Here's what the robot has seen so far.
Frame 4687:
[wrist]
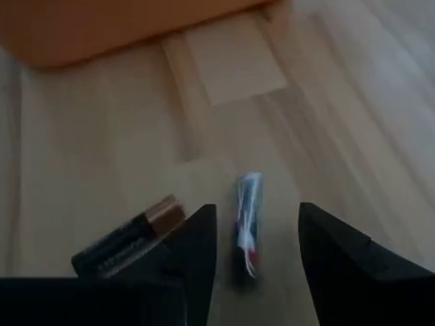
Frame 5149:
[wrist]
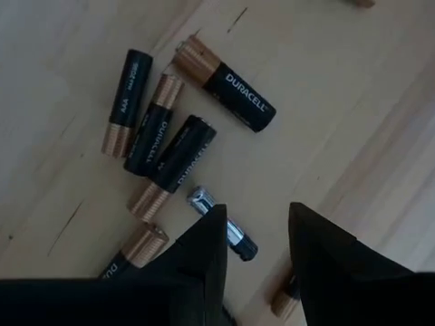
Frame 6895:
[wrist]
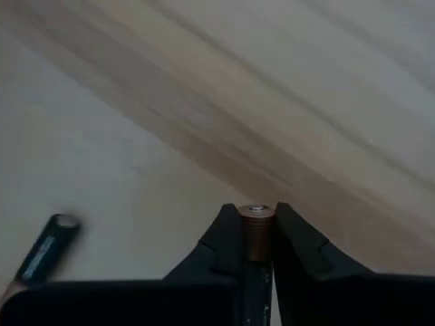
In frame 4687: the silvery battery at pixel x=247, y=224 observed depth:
11 centimeters
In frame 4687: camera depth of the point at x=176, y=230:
8 centimeters
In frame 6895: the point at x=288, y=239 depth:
7 centimeters
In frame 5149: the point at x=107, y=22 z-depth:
12 centimeters
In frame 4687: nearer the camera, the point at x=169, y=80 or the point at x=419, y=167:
the point at x=419, y=167
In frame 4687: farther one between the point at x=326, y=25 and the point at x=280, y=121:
the point at x=326, y=25
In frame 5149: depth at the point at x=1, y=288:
4 centimeters
